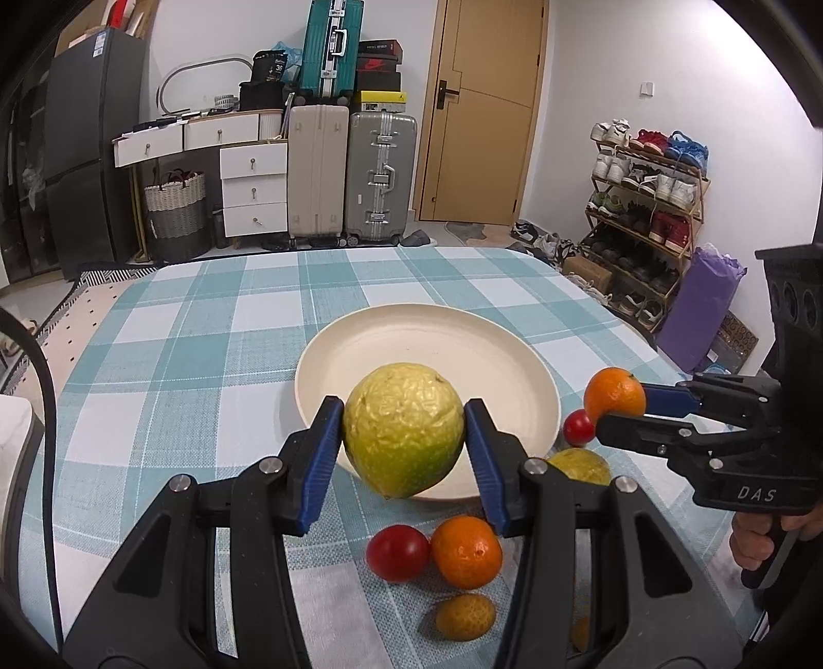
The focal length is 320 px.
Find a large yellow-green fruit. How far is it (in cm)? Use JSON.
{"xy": [403, 427], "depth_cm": 9.6}
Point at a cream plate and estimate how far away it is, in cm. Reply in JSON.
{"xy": [391, 335], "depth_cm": 29.1}
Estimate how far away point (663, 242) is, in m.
1.09
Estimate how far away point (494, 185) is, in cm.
222.8
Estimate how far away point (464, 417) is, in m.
0.11
